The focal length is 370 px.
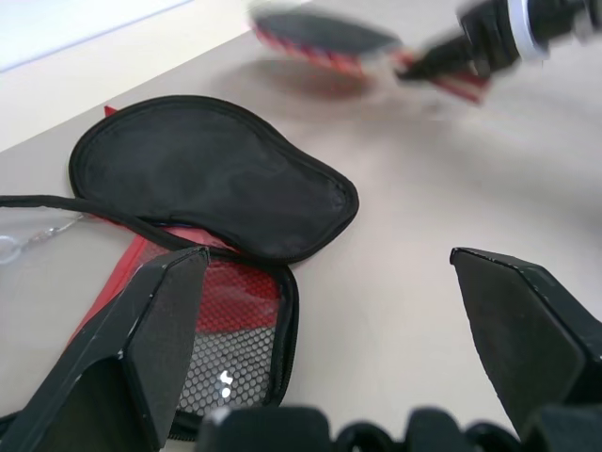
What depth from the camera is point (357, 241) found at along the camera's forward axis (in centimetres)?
26.8

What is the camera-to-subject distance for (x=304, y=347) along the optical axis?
214mm

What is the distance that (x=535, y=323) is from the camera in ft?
0.227

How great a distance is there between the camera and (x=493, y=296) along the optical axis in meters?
0.084

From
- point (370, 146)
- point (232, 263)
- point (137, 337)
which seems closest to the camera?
point (137, 337)

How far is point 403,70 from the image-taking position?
0.347 meters

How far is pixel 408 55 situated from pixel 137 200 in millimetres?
273

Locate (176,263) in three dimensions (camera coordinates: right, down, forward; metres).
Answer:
(-0.028, 0.008, 0.083)

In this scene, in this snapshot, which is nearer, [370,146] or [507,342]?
[507,342]

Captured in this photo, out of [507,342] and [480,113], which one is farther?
[480,113]

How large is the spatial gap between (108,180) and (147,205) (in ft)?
0.169

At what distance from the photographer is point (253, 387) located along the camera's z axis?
0.195 metres

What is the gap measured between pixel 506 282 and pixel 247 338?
16.3cm

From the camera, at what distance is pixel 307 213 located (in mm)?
278

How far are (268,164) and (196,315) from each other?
0.772ft

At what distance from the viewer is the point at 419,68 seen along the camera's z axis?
33.4 cm

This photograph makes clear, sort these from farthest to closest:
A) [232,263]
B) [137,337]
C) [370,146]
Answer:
1. [370,146]
2. [232,263]
3. [137,337]

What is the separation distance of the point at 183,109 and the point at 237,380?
0.904 feet

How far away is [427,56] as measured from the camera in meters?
0.325

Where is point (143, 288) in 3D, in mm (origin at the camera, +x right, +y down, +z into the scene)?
(-30, 12, 71)

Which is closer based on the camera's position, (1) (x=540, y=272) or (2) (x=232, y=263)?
(1) (x=540, y=272)

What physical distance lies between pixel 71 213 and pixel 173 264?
253 millimetres

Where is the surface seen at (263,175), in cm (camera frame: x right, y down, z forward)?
(-3.1, -4.3, 30.7)
